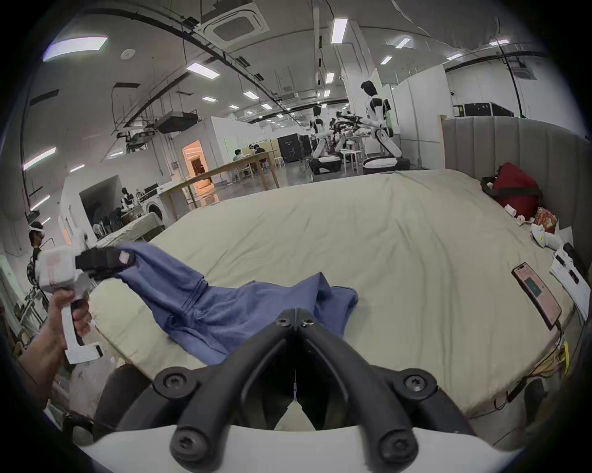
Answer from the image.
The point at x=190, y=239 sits 0.690 m from the camera.
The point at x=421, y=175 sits 0.783 m from the camera.
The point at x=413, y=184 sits 0.678 m from the camera.
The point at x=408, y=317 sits 0.197 m from the camera.
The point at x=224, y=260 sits 0.453 m from the camera.
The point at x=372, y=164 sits 2.198 m from the camera.
